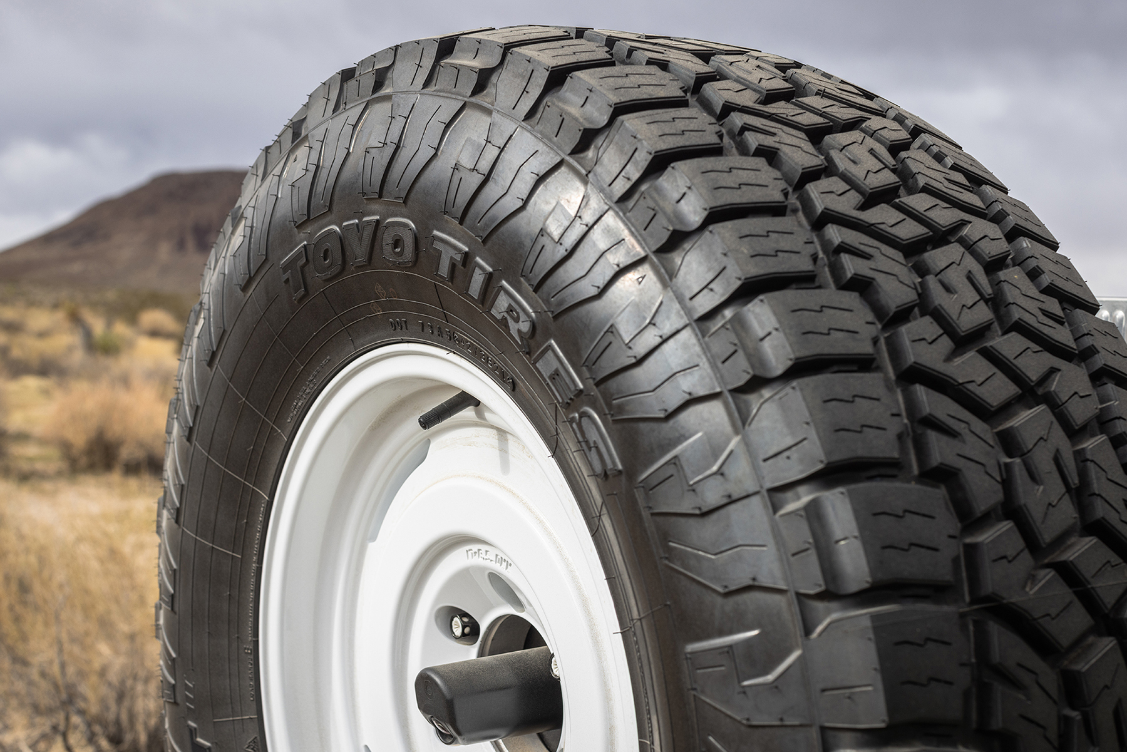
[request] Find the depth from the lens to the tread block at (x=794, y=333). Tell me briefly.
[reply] Roughly 59.2 cm from the viewpoint.
